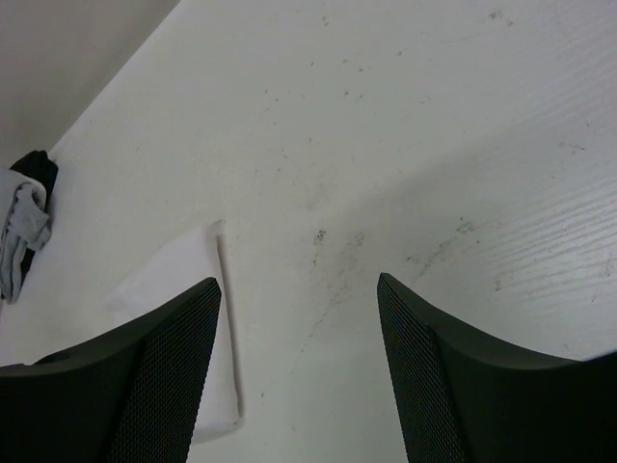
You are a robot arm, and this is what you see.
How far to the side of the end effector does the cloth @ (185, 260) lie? left by 110mm
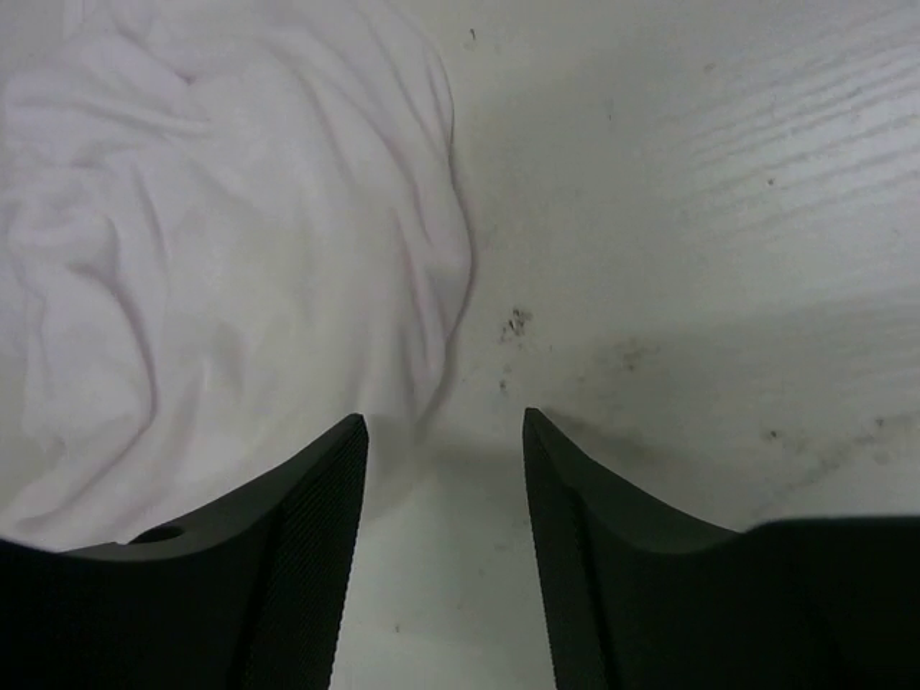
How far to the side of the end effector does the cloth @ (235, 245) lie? left by 81mm
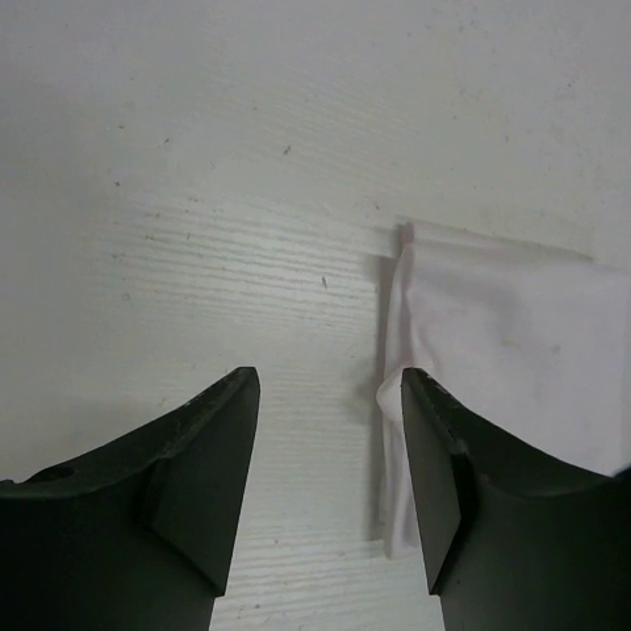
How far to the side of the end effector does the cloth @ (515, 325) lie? right by 109mm
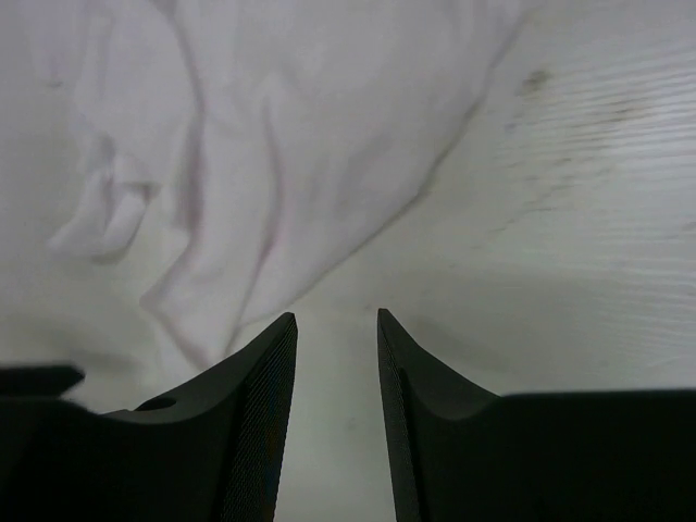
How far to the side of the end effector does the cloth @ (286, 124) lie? left by 26mm
